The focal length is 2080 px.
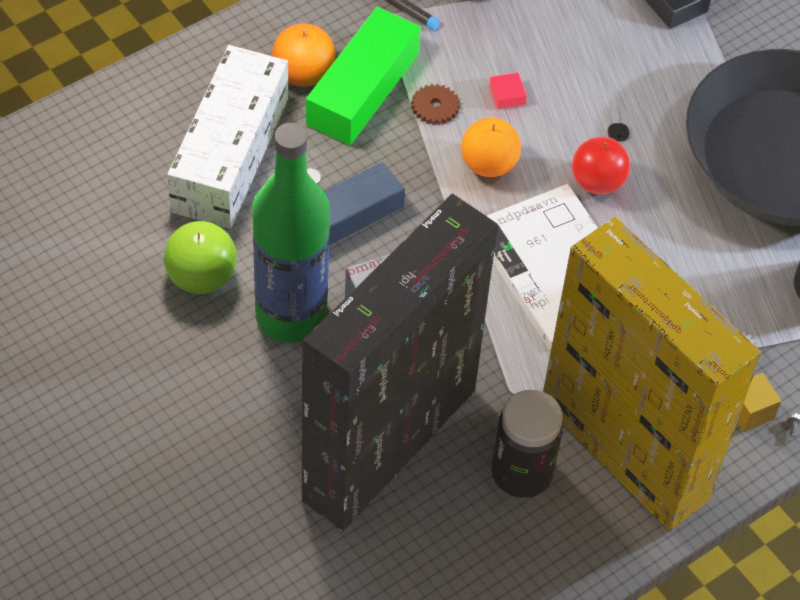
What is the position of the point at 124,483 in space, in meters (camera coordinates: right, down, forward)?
(-0.275, 0.183, 2.073)

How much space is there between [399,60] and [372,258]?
0.250 meters

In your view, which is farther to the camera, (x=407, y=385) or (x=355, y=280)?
(x=355, y=280)

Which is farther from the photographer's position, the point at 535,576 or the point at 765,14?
the point at 765,14

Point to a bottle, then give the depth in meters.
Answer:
[290,243], 2.025 meters

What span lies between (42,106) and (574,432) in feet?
2.336

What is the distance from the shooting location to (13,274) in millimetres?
2207

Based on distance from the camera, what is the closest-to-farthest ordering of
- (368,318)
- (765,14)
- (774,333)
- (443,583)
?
(368,318), (443,583), (774,333), (765,14)

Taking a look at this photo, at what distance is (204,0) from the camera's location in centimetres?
342.2

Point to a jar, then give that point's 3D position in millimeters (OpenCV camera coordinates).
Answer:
(527, 443), at (122, 138, 1993)

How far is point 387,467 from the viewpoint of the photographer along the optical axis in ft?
6.730

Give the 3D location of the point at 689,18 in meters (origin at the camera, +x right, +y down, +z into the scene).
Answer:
(0.340, -0.330, 2.439)

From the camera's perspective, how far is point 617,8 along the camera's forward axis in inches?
96.42

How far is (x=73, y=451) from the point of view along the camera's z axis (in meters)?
2.091

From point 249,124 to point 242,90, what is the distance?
0.157 ft

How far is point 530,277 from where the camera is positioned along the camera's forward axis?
221.0 centimetres

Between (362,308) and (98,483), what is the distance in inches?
15.43

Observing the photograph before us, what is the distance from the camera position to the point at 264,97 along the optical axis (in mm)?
2267

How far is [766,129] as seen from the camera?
2.351 metres
